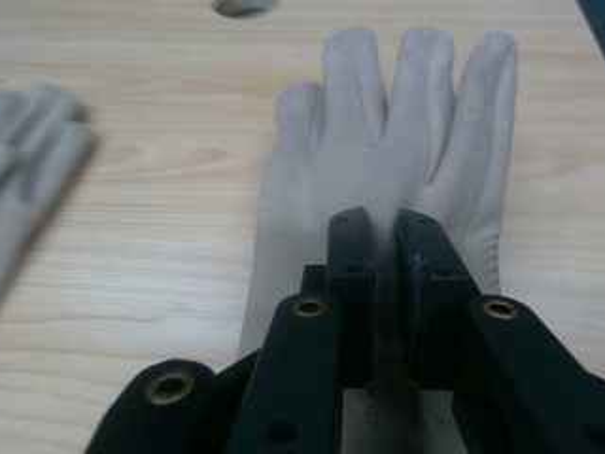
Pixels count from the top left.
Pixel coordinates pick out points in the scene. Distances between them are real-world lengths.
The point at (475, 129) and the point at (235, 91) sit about 16.1 cm from each other.
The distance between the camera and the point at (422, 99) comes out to 16.0 cm.
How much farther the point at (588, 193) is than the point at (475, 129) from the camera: 4.2 cm.
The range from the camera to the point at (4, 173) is 20.5 cm.
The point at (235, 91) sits 25.8 cm from the camera.
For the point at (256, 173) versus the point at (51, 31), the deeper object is the point at (51, 31).
